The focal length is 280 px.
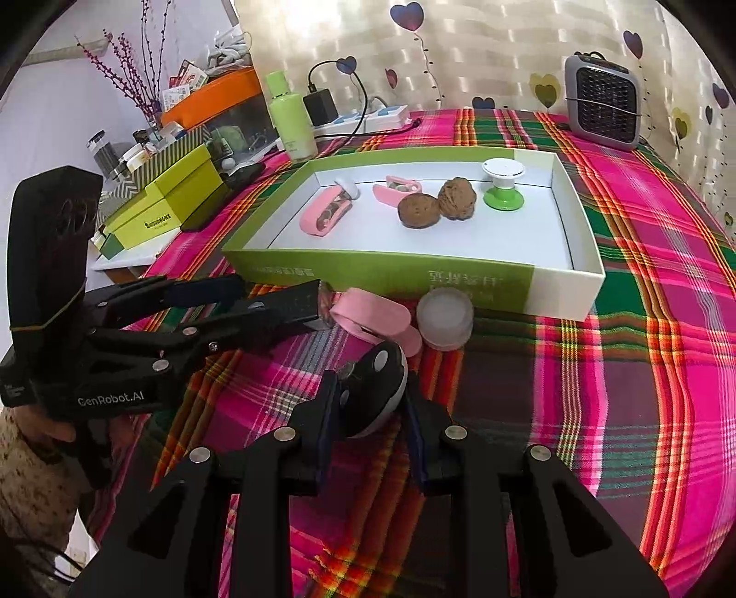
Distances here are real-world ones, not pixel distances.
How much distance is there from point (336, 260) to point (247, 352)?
82mm

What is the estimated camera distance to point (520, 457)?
0.219 ft

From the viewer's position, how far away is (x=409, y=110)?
0.47 meters

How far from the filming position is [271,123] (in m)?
0.54

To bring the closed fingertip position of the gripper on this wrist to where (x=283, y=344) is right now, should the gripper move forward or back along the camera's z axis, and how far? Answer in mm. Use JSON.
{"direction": "forward", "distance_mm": 36}

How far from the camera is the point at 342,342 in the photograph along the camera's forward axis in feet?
0.51

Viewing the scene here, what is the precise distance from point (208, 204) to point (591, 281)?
0.46 meters

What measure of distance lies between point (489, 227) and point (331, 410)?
0.524ft

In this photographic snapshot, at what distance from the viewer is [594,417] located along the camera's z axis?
88mm

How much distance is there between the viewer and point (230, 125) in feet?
1.55

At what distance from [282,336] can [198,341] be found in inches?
2.48

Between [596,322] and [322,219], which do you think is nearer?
[596,322]

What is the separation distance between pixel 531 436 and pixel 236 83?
2.291 feet

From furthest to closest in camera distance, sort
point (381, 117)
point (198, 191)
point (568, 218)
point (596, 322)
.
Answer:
point (198, 191), point (381, 117), point (568, 218), point (596, 322)

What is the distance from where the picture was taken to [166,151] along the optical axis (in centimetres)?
34.7

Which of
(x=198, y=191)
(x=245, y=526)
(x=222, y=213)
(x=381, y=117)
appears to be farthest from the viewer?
(x=198, y=191)

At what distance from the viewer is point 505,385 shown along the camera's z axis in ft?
0.37

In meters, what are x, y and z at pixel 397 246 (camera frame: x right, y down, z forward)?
(0.021, -0.043, 0.192)

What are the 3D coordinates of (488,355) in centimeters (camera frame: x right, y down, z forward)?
(5.9, 2.2, 12.6)

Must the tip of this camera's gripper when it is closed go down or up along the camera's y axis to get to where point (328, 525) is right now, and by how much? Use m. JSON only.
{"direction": "down", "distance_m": 0.056}

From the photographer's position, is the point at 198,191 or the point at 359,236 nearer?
the point at 359,236

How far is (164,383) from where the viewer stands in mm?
83

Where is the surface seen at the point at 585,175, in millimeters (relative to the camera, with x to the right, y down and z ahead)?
(224, -136, 199)

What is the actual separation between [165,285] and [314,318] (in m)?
0.11

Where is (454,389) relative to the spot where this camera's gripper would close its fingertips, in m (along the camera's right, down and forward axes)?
(0.039, 0.000, -0.009)

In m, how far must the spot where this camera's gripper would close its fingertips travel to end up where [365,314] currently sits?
0.03

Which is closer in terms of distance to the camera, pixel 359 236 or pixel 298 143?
pixel 359 236
